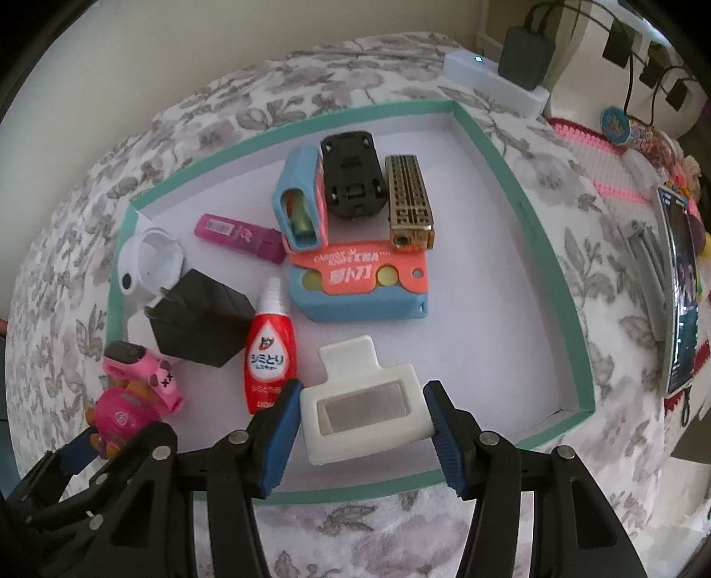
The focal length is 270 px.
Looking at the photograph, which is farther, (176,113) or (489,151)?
(176,113)

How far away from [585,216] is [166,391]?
31.7 cm

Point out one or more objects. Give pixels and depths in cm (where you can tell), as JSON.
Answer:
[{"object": "power strip", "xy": [493, 80]}, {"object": "stand", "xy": [650, 285]}, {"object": "teal-rimmed white box", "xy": [525, 200], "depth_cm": 12.9}]

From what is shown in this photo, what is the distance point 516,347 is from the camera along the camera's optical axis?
0.135 metres

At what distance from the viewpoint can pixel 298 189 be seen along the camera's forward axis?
0.351 ft

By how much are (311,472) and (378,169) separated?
0.576 ft

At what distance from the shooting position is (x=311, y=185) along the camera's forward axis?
107 millimetres

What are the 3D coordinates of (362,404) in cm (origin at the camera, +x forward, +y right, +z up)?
(10.7, 0.1, -3.7)

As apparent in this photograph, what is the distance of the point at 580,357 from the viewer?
10.9cm

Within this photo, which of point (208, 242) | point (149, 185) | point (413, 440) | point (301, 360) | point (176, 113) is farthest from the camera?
point (176, 113)

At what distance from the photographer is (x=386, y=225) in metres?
0.161

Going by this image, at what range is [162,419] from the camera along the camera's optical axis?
0.474 ft

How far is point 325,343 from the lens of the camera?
14.6 cm

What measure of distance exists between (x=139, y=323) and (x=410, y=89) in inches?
12.09

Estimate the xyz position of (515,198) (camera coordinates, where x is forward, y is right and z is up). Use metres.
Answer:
(0.137, 0.095, 0.070)

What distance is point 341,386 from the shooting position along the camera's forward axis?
4.37 inches

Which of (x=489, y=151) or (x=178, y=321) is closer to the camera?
(x=178, y=321)

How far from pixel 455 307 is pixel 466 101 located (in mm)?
218
